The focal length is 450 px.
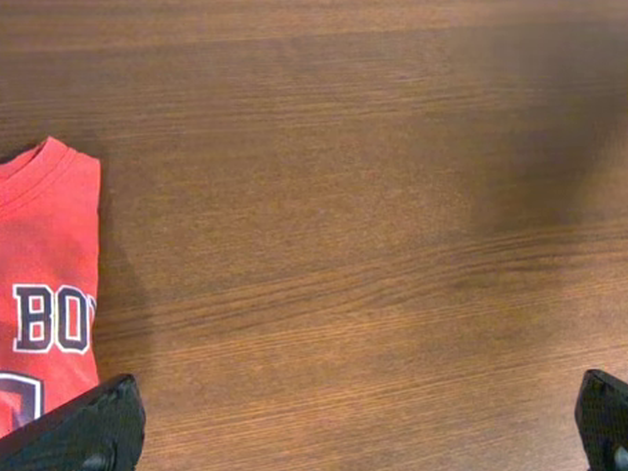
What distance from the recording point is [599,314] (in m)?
0.334

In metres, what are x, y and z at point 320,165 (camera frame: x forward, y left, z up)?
(0.382, -0.006, 0.059)

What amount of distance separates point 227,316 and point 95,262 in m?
0.099

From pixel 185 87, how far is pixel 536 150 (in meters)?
0.323

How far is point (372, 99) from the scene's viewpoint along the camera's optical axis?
0.410m

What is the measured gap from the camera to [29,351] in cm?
27.5

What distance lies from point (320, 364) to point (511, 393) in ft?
0.466

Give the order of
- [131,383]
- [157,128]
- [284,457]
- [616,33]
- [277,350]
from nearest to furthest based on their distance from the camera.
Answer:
[131,383] → [284,457] → [277,350] → [157,128] → [616,33]

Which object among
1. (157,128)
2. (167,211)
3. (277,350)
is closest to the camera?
(277,350)

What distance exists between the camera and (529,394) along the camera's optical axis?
12.27 inches

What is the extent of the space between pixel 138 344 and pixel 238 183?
0.466 ft

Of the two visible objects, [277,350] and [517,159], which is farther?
[517,159]

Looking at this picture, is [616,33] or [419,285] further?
[616,33]

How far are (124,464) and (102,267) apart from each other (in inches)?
11.02

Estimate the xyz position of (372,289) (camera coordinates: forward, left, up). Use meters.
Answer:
(0.341, -0.045, -0.042)

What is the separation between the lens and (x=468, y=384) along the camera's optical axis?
0.314 meters

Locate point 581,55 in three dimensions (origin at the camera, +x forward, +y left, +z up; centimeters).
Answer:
(44.0, -28.1, 18.9)

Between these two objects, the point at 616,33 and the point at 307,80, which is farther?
the point at 616,33

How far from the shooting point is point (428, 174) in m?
0.381

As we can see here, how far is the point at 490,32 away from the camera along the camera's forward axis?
0.447m

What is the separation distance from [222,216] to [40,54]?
230mm

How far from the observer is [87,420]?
0.268 feet

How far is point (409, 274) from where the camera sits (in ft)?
1.136
